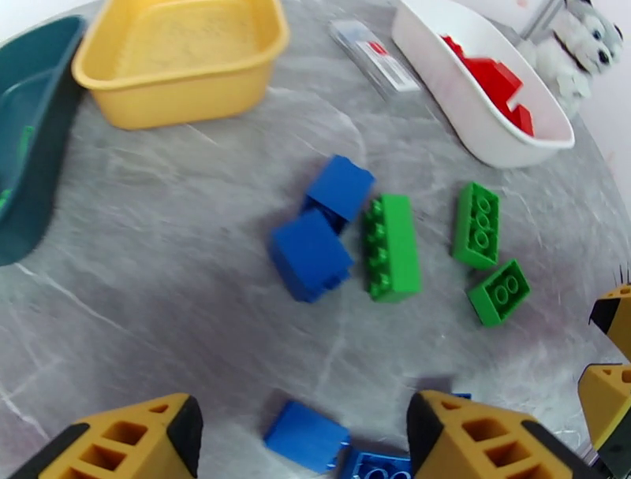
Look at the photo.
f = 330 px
Q1. Does the green brick at pixel [393, 270] appear to the left or to the right of the white tray at pixel [498, 143] in the frame?
A) left
B) right
A1. A) left

Q2. I need the green lego at pixel [476, 245] at the yellow container at pixel [158, 62]. Do I move it left or right in the picture?
A) right
B) left
A2. B) left

Q3. Picture-wise, does getting the green lego at pixel [476, 245] to the white tray at pixel [498, 143] require moving it down or up?
A) down
B) up
A3. B) up

Q4. do the fingertips undershoot the white tray at pixel [498, 143] when the gripper goes 410 mm forward?
A) Yes
B) No
A4. B) No

Q5. which way does the white tray at pixel [498, 143] move in the image to get to the green brick at pixel [393, 270], up or down?
A) up
B) down
A5. B) down

